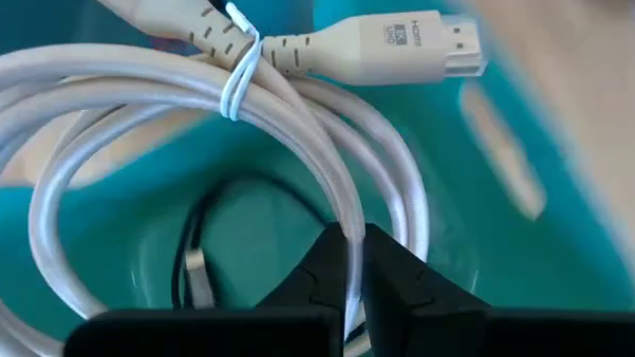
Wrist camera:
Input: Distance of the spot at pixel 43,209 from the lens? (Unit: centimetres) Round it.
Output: It's about 10 cm away.
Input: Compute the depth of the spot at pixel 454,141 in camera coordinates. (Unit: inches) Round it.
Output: It's roughly 8 in from the lens.
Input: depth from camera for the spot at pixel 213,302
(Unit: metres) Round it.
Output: Maybe 0.23 m.
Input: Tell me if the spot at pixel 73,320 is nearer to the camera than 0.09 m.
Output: No.
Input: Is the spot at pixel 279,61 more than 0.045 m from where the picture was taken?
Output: Yes.
